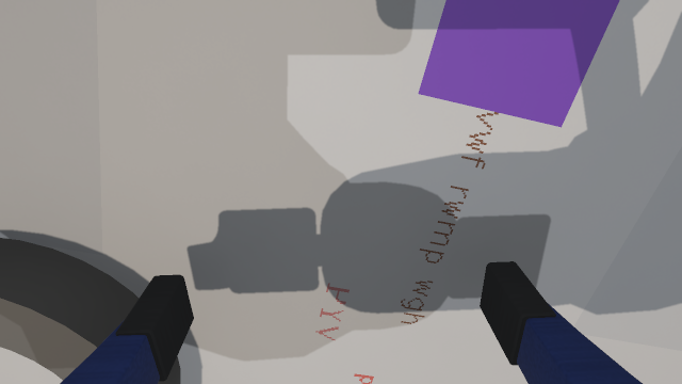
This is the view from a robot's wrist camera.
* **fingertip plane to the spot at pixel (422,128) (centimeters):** 1.5
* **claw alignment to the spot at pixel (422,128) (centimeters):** 2.6 right and 4.8 up
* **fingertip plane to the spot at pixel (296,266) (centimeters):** 1.4
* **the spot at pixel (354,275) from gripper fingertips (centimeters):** 1.6
